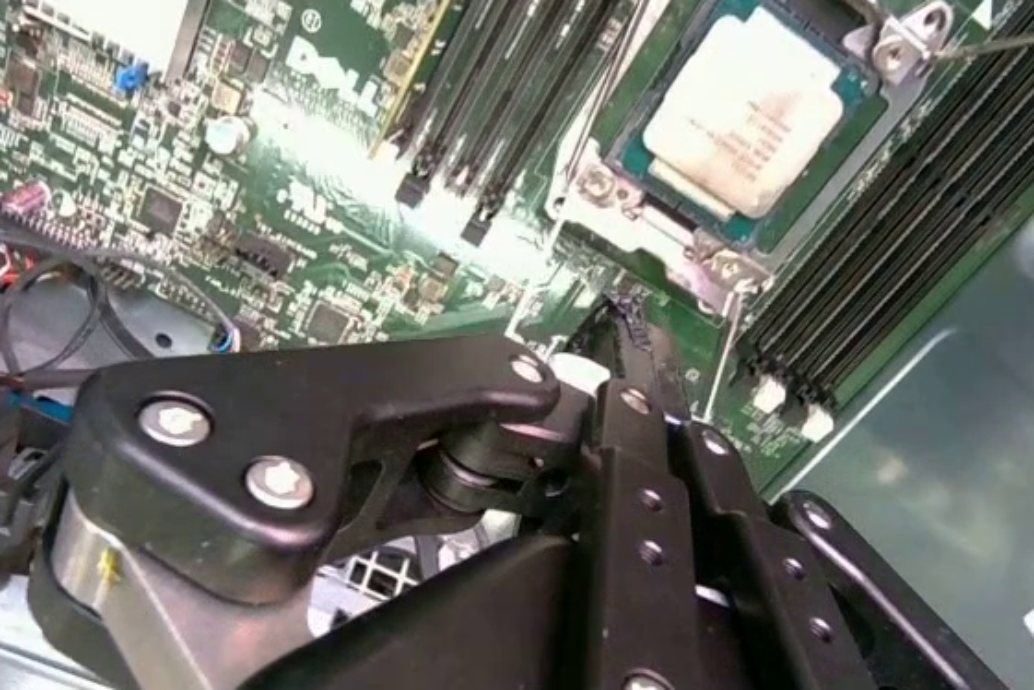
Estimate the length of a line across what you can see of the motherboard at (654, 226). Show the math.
Physical size ≈ 29.6 cm
Opposite edges: (37, 226), (1010, 226)
Apparent size = 1010 − 37 = 973 px
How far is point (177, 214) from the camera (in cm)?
22.1
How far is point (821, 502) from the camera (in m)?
0.126
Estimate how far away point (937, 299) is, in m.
0.230
